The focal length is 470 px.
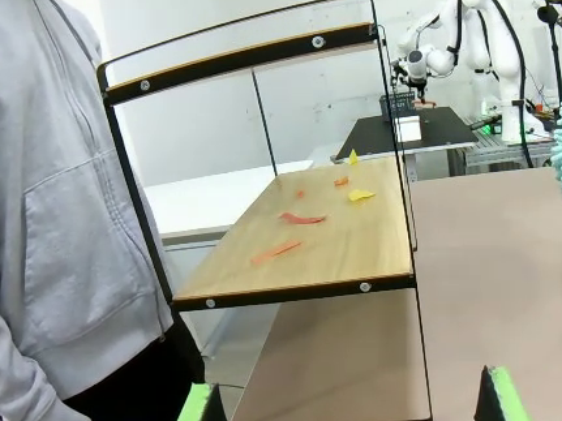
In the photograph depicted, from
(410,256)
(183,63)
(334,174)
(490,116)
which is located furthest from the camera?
(490,116)

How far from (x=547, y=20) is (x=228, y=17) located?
7.387 ft

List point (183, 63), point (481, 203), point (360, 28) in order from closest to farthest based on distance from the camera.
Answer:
1. point (360, 28)
2. point (183, 63)
3. point (481, 203)

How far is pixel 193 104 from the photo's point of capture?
2527mm

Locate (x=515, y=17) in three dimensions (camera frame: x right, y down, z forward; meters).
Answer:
(1.673, -1.441, 2.961)

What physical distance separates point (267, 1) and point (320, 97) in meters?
0.844

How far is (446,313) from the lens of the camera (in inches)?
21.74

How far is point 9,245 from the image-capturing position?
476 mm

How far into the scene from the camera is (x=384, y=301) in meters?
0.613

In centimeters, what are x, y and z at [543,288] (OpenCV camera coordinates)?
(34.1, 9.8, 54.5)

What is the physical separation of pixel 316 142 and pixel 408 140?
60.75 inches

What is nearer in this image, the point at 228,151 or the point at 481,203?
the point at 481,203

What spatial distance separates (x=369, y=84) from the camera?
3439 mm

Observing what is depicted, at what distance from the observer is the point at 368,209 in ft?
1.622

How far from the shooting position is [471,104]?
3193mm

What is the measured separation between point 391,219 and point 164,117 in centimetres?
195.4

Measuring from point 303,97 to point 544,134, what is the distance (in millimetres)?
2048

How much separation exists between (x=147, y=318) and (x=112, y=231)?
134 millimetres

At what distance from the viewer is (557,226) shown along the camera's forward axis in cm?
70.6

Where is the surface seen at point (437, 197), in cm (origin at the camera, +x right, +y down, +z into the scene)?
(32.9, -3.0, 96.1)

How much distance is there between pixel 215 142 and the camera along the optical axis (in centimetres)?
271.7

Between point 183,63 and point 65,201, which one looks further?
point 65,201
